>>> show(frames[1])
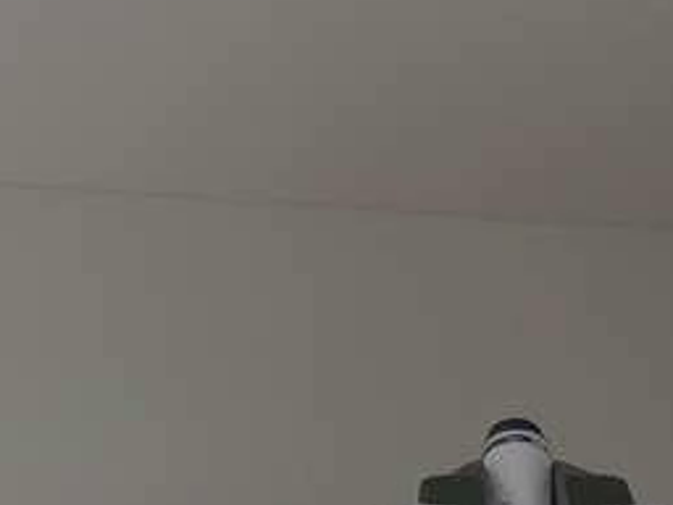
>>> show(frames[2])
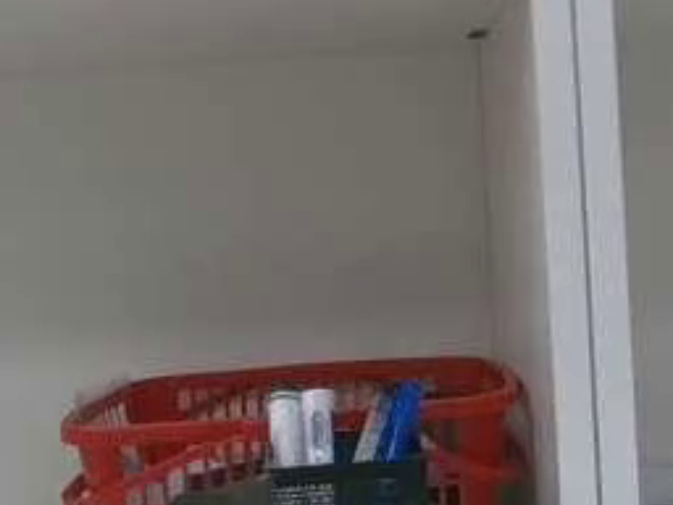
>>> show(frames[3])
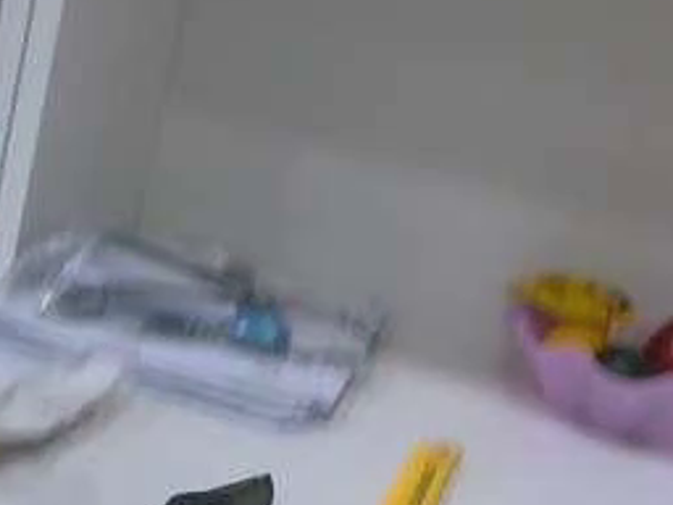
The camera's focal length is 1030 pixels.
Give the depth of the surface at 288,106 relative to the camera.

904 millimetres

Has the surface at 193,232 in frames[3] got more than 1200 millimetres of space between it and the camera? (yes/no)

no

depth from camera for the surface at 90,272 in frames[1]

435 millimetres

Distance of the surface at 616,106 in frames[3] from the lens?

860 millimetres

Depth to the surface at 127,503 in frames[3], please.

455 millimetres

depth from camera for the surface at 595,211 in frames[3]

875 millimetres

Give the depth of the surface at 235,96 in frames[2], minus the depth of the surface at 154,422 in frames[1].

298 millimetres

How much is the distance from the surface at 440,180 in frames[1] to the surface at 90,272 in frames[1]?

152 millimetres

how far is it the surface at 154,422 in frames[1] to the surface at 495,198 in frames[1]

159 millimetres

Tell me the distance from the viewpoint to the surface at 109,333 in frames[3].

651 millimetres

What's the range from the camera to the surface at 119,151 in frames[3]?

837 millimetres

